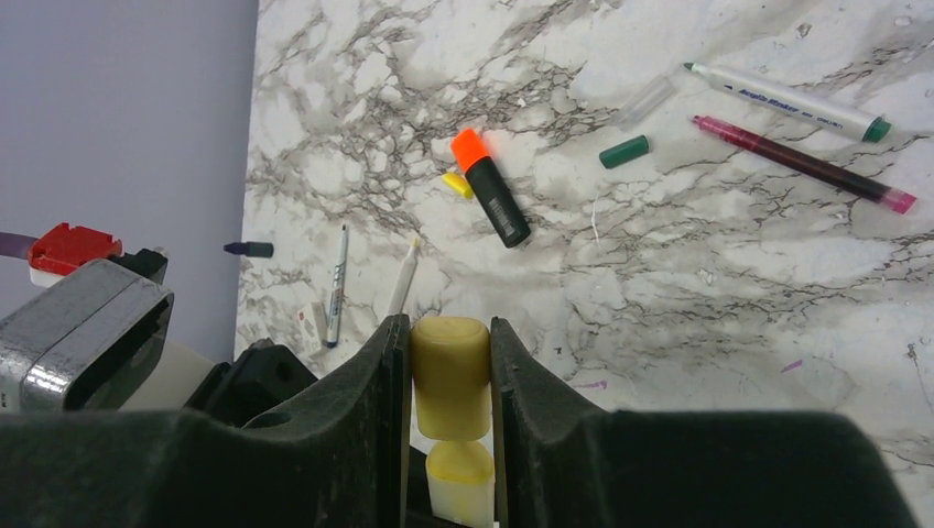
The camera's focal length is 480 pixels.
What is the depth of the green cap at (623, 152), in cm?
30.4
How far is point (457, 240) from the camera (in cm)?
41.7
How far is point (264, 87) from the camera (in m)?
0.64
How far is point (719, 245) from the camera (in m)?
0.28
